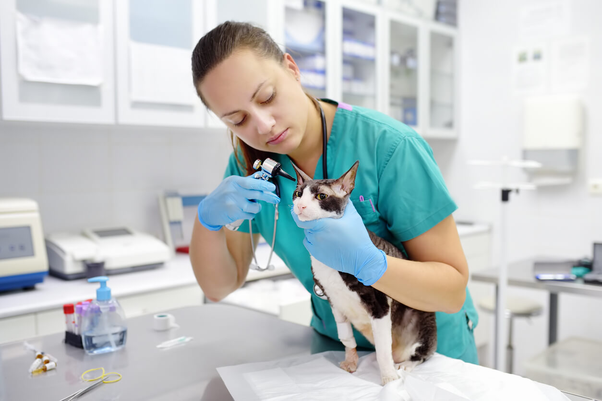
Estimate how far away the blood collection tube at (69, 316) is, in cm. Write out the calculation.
Edges: (68, 303), (71, 332)
Actual span ≈ 6.9 cm
Span in pixels = √((71 − 68)² + (332 − 303)²) = 29 px
Focal length ≈ 490 px
Distance = focal length × actual span / span in pixels = 490 × 6.9 / 29 = 116.6 cm
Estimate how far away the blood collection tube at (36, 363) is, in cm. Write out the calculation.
Edges: (38, 354), (38, 373)
Actual span ≈ 4.0 cm
Span in pixels = 373 − 354 = 19 px
Distance = focal length × actual span / span in pixels = 490 × 4.0 / 19 = 103.2 cm
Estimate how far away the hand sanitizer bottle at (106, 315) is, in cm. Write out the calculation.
Edges: (96, 276), (108, 352)
Actual span ≈ 17.3 cm
Span in pixels = √((108 − 96)² + (352 − 276)²) = 77 px
Distance = focal length × actual span / span in pixels = 490 × 17.3 / 77 = 110.1 cm
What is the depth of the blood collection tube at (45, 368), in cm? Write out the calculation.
Edges: (31, 372), (56, 364)
Actual span ≈ 5.3 cm
Span in pixels = √((56 − 31)² + (372 − 364)²) = 26 px
Distance = focal length × actual span / span in pixels = 490 × 5.3 / 26 = 99.9 cm
